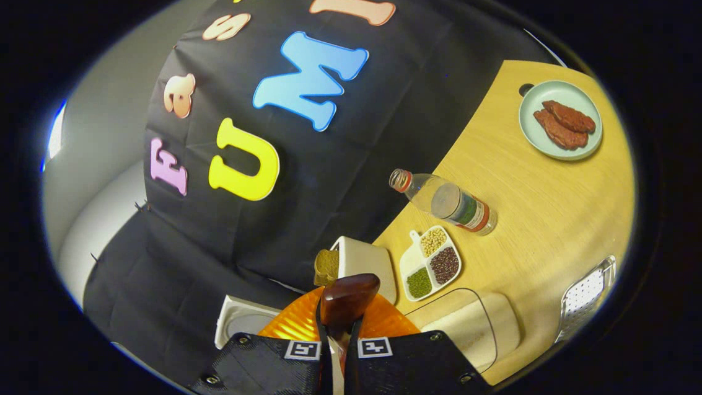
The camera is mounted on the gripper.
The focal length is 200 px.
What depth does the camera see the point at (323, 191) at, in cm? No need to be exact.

Roughly 74 cm from the viewpoint.

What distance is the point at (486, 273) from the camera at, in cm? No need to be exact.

It's 25 cm away.

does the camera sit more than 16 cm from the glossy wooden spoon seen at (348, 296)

no

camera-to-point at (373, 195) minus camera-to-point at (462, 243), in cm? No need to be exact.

My estimate is 39 cm.

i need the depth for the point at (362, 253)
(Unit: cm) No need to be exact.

50 cm from the camera.

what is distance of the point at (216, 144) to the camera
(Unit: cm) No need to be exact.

Depth: 66 cm.

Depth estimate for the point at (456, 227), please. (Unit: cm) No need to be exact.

Depth: 38 cm.

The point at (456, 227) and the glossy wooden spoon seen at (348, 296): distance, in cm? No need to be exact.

Approximately 37 cm.

